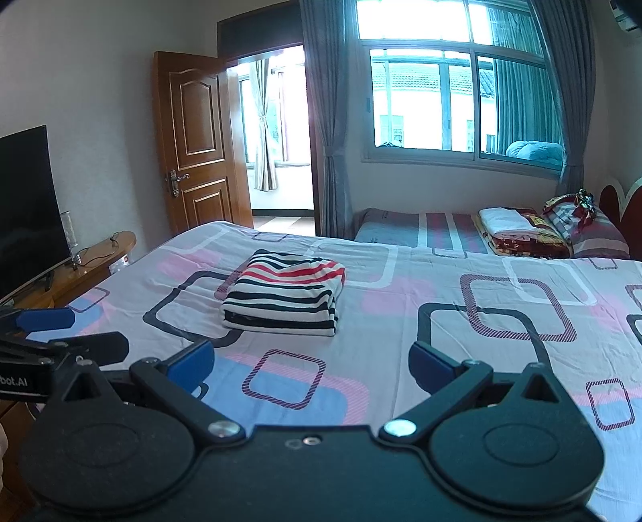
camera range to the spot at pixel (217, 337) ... 55 cm.
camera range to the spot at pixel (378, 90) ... 197 cm.
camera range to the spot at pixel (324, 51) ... 171 cm.
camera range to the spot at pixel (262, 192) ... 395 cm.
